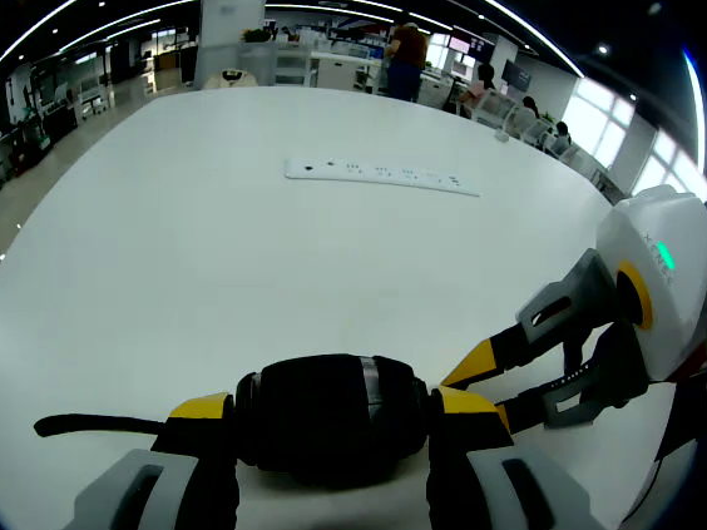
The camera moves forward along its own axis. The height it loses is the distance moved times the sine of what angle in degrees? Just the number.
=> 47
